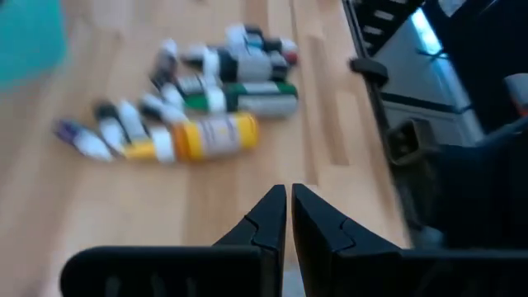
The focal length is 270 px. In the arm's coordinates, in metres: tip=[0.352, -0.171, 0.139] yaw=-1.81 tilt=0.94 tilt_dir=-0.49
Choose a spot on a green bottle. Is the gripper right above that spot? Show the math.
Green bottle: pixel (268, 99)
Where the gripper would land: (223, 257)
Gap right in the picture ≈ 0.026 m
Gap up in the picture ≈ 0.149 m
Picture right, in the arm's axes = (cos(yaw), sin(yaw)) = (cos(-1.81), sin(-1.81)) = (-0.237, -0.972)
Picture up, in the arm's axes = (-sin(yaw), cos(yaw)) = (0.972, -0.237)
Move = gap right × picture right + gap up × picture up = 0.026 × (-0.237, -0.972) + 0.149 × (0.972, -0.237) = (0.139, -0.061) m
Target = tip + move = (0.352, -0.171) + (0.139, -0.061) = (0.491, -0.232) m
Distance to move = √(0.139² + (-0.061)²) = 0.152 m
Lined up (within 0.02 m)? 0.152 ≥ 0.02, so no
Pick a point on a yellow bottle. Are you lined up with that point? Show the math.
Yellow bottle: pixel (219, 135)
Where the gripper would land: (223, 257)
Gap right in the picture ≈ -0.019 m
Gap up in the picture ≈ 0.096 m
Picture right, in the arm's axes = (cos(yaw), sin(yaw)) = (cos(-1.81), sin(-1.81)) = (-0.237, -0.972)
Picture up, in the arm's axes = (-sin(yaw), cos(yaw)) = (0.972, -0.237)
Move = gap right × picture right + gap up × picture up = -0.019 × (-0.237, -0.972) + 0.096 × (0.972, -0.237) = (0.098, -0.004) m
Target = tip + move = (0.352, -0.171) + (0.098, -0.004) = (0.450, -0.175) m
Distance to move = √(0.098² + (-0.004)²) = 0.098 m
Lined up (within 0.02 m)? 0.098 ≥ 0.02, so no
